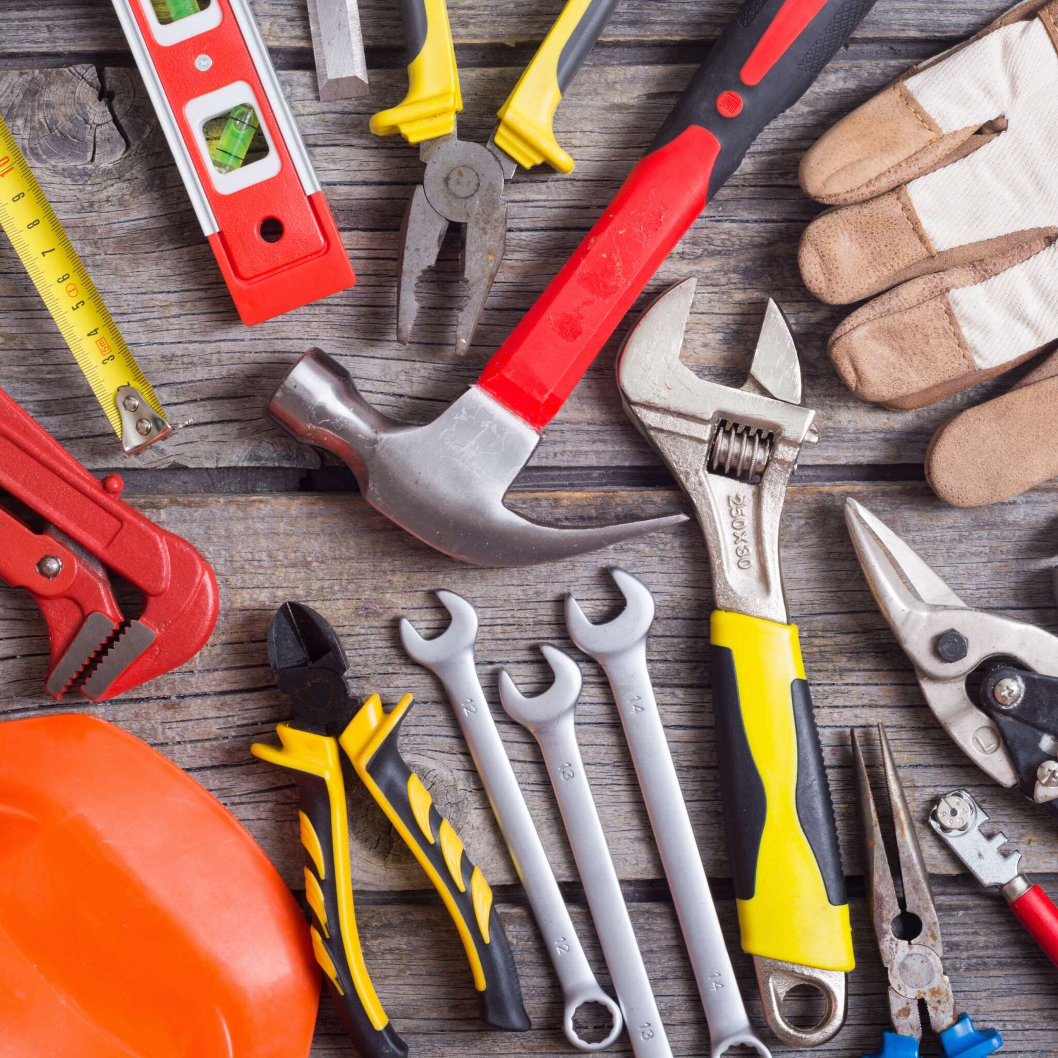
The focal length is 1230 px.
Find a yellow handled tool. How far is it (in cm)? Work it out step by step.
Position in the image: (756, 650)
Edge pixels: (692, 279), (813, 1041)
Size in pixels = sqrt((813 - 692)^2 + (1041 - 279)^2) = 772 px
Actual size: about 25.2 cm
Depth = focal length * actual size / size in pixels = 1230 * 25.2 / 772 = 40.2 cm
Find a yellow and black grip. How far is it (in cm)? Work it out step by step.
Position in the image: (777, 797)
Edge pixels: (745, 616), (805, 965)
Size in pixels = sqrt((805 - 745)^2 + (965 - 616)^2) = 354 px
Actual size: about 11.5 cm
Depth = focal length * actual size / size in pixels = 1230 * 11.5 / 354 = 40.0 cm
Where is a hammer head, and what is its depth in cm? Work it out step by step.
Position in the image: (436, 470)
Edge pixels: (277, 390), (665, 527)
Size in pixels = sqrt((665 - 277)^2 + (527 - 390)^2) = 411 px
Actual size: about 13.1 cm
Depth = focal length * actual size / size in pixels = 1230 * 13.1 / 411 = 39.2 cm
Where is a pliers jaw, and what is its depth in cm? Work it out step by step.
Position in the image: (894, 916)
Edge pixels: (879, 724), (919, 1037)
Size in pixels = sqrt((919 - 879)^2 + (1037 - 724)^2) = 316 px
Actual size: about 10.3 cm
Depth = focal length * actual size / size in pixels = 1230 * 10.3 / 316 = 40.1 cm
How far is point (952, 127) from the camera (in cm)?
39.4
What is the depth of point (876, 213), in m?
0.400
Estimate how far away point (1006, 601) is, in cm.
42.1
